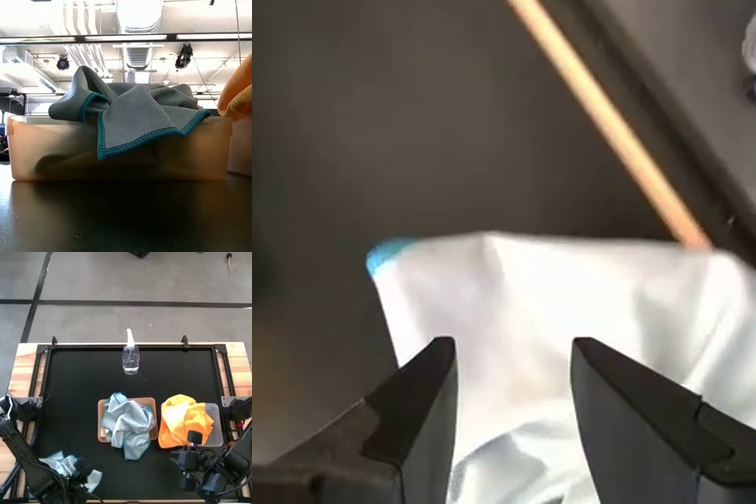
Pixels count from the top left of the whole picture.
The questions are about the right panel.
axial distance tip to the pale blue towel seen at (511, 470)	0.06 m
